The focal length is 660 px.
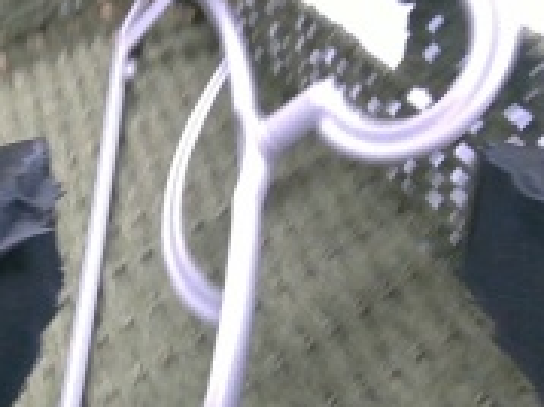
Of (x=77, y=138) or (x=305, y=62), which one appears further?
(x=77, y=138)

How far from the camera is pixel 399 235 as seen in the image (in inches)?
10.75

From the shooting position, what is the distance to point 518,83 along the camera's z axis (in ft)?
0.602

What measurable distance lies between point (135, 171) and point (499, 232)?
0.235 metres

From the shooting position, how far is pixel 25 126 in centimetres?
34.2

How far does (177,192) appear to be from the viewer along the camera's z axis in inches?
11.90

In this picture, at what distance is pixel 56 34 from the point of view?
391 mm

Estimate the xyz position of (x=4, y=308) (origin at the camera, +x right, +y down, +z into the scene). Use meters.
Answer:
(-0.036, 0.014, 0.085)

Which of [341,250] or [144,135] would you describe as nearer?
[341,250]

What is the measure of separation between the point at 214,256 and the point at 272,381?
6.2cm

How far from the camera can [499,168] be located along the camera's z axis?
101mm

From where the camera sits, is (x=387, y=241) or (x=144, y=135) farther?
(x=144, y=135)

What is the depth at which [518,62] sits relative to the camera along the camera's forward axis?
18.0cm

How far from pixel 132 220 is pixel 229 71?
9.4cm

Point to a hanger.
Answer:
[244, 226]

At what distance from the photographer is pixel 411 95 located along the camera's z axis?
233mm

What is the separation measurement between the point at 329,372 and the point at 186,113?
0.515 ft

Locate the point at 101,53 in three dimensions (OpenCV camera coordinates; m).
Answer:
(-0.099, -0.087, 0.377)
